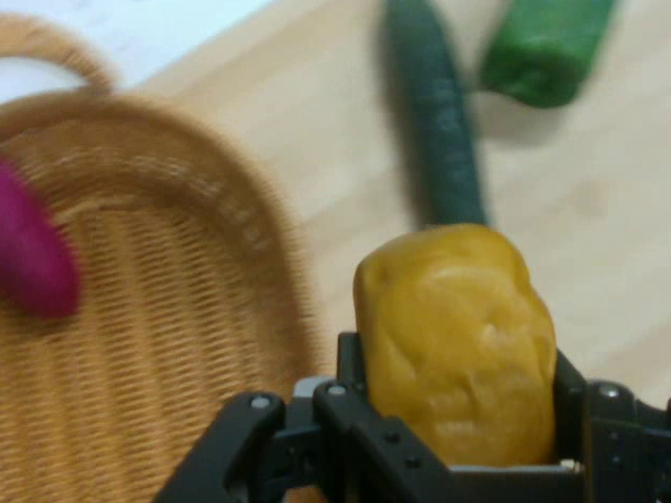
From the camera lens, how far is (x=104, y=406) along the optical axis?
1.277 feet

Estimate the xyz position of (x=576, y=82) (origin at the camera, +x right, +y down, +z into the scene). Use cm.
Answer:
(13.7, -9.7, 37.1)

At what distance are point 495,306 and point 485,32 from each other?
1.040ft

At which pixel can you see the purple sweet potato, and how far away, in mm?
[32, 256], 362 mm

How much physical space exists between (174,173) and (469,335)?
11.12 inches

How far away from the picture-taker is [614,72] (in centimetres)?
40.8

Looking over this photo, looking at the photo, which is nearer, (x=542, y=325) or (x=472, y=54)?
(x=542, y=325)

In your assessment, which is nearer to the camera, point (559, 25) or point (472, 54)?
point (559, 25)

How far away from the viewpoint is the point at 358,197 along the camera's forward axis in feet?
1.338

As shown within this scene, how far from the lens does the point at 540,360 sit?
5.81 inches

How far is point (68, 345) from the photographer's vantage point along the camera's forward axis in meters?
0.397

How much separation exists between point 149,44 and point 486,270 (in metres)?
0.356

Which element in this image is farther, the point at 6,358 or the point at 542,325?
the point at 6,358

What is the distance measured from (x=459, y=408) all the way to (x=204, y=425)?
271 millimetres

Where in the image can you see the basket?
[155, 345]

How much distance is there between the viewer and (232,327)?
1.282 feet

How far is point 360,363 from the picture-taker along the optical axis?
0.508 feet

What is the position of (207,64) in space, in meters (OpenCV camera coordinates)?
(-0.085, -0.125, 0.432)

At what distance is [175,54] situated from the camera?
17.11 inches
